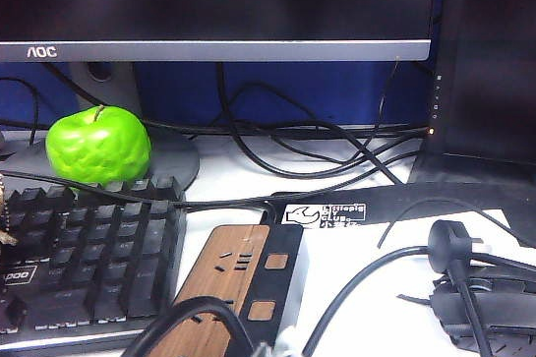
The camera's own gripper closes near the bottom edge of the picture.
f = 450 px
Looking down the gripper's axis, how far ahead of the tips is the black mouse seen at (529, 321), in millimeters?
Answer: I'd say 114 millimeters.
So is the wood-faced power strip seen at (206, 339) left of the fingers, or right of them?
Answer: For the wood-faced power strip seen at (206, 339), it's left.
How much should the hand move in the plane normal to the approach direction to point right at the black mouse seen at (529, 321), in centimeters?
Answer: The alignment correction needed for the black mouse seen at (529, 321) in the tool frame is 12.9 centimeters to the right and 12.4 centimeters down.
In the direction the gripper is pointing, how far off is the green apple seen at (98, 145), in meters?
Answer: Around 0.253 meters to go.
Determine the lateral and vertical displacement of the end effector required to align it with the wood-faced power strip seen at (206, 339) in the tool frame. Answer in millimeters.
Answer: To center the wood-faced power strip seen at (206, 339) on the tool axis, the gripper moves 51 millimeters to the left and 123 millimeters down.
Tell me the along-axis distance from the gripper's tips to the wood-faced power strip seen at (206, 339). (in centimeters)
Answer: Approx. 9.7 centimeters.
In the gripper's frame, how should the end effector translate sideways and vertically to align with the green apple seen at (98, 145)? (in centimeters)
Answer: In gripper coordinates, pointing the fingers straight at the green apple seen at (98, 145) calls for a shift of 16.8 centimeters to the left and 8.8 centimeters down.
